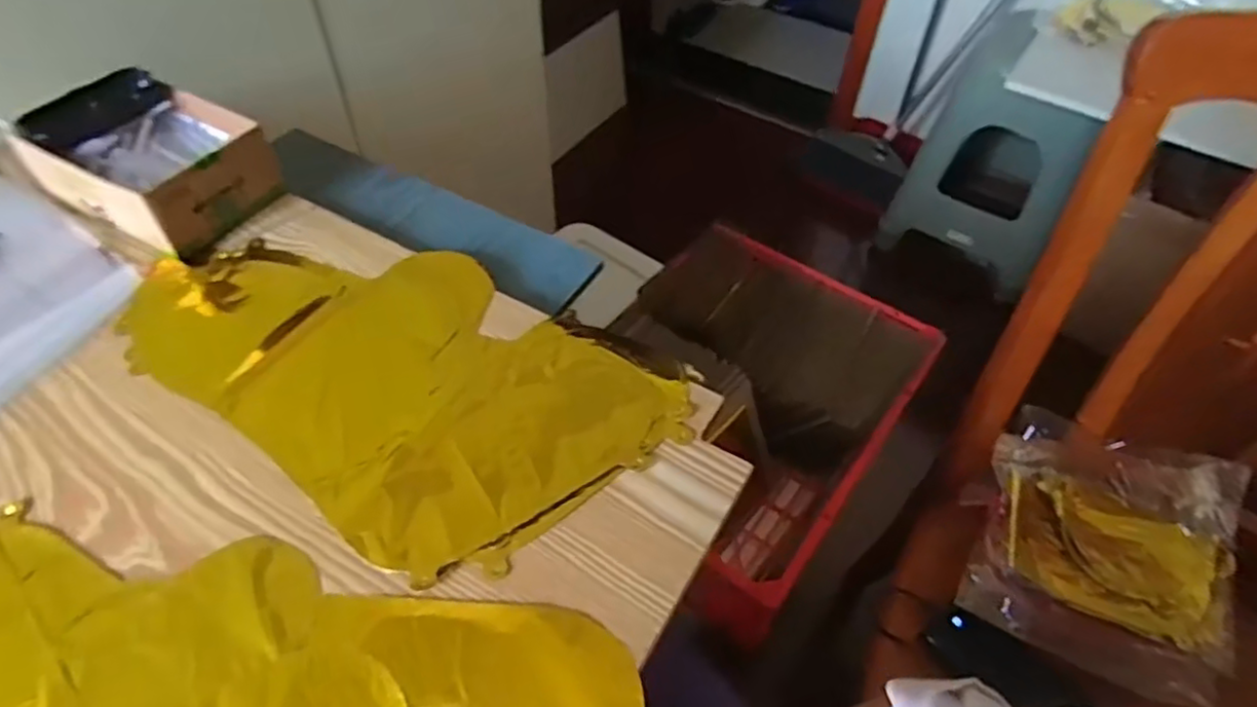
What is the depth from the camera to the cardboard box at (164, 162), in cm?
62.1
